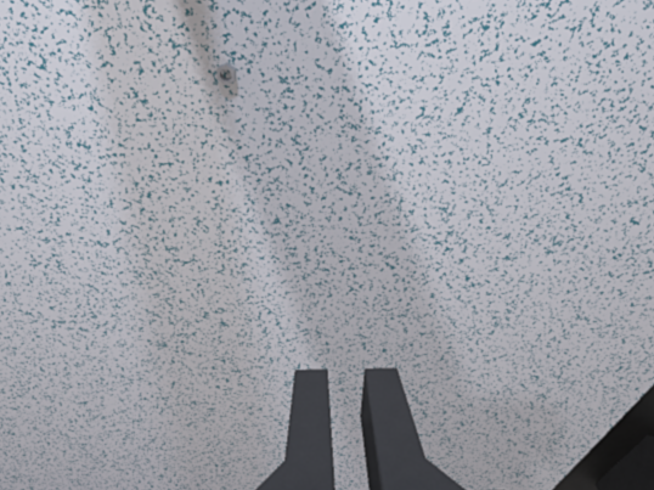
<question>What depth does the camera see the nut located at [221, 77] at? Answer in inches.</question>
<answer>13.5</answer>
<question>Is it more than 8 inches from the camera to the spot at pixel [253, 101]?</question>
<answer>yes</answer>
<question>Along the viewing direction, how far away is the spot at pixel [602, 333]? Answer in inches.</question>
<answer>20.6</answer>
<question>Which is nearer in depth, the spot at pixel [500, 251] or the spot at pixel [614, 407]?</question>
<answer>spot at pixel [500, 251]</answer>
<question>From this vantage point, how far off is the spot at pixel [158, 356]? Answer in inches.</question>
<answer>21.0</answer>
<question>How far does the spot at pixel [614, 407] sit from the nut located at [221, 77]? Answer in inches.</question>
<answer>23.5</answer>
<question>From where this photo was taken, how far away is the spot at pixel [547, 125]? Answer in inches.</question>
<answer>14.9</answer>
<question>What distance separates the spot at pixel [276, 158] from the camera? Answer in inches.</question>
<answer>15.3</answer>
